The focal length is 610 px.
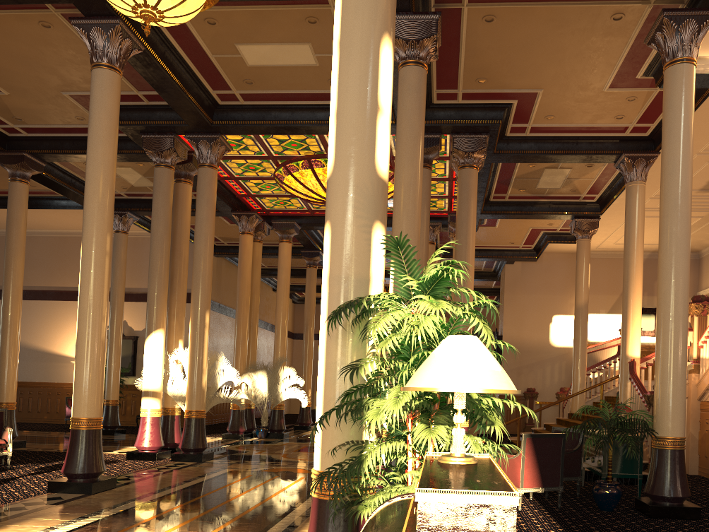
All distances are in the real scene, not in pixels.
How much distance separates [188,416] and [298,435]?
6880 millimetres

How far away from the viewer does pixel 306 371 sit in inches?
786

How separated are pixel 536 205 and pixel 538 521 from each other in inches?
420

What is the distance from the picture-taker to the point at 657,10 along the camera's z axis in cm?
807

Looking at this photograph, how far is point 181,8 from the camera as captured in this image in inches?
226

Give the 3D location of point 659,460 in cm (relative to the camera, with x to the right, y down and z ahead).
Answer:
(358, 223, 663)

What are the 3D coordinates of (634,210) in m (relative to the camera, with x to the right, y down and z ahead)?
(5.20, -1.03, 11.42)

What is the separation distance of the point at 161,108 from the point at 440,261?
43.9 feet

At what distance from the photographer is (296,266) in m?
24.9

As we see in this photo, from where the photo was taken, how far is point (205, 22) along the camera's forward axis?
903cm

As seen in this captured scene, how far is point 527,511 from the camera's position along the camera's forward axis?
666cm

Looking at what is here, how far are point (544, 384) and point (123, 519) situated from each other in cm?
1698

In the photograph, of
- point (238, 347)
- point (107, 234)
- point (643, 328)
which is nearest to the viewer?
point (107, 234)

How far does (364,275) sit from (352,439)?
885 mm

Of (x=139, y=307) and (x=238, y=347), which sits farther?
(x=139, y=307)

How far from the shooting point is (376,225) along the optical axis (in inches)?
136

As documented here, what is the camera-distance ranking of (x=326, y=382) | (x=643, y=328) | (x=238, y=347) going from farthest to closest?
1. (x=643, y=328)
2. (x=238, y=347)
3. (x=326, y=382)

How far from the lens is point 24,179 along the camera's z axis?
1341 centimetres

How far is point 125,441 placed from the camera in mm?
14487

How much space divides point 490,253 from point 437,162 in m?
7.96

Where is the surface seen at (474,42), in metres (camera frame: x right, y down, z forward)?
(1.64, -3.04, 9.04)

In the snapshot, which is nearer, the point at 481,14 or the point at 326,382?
the point at 326,382

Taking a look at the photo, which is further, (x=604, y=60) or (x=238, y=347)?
(x=238, y=347)
